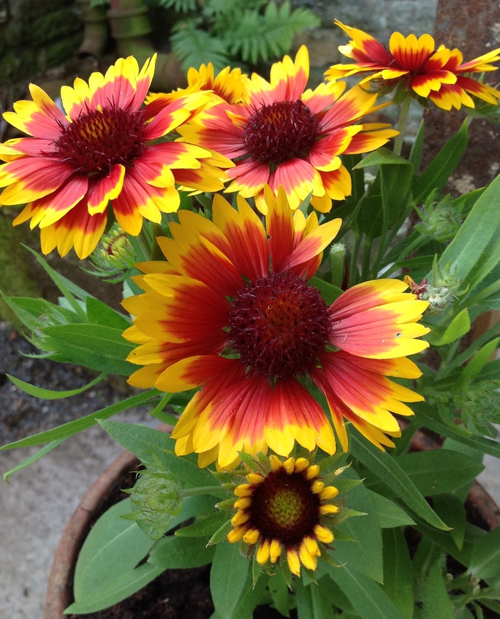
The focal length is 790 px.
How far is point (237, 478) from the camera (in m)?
0.212
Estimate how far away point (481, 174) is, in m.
0.349
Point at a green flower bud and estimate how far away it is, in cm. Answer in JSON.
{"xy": [155, 501], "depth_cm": 22.1}
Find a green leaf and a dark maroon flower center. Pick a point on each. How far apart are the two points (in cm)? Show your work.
Green leaf: at (437, 470), depth ≈ 26.9 cm
Dark maroon flower center: at (278, 326), depth ≈ 22.2 cm
Offset across the image ≈ 7.5 cm
Depth offset = 26.9 - 22.2 = 4.7 cm
Straight-line distance = sqrt(offset across the image^2 + depth offset^2) = sqrt(7.5^2 + 4.7^2) = 8.9 cm
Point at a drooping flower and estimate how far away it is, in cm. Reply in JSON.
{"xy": [268, 336], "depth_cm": 22.2}
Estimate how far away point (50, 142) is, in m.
0.239
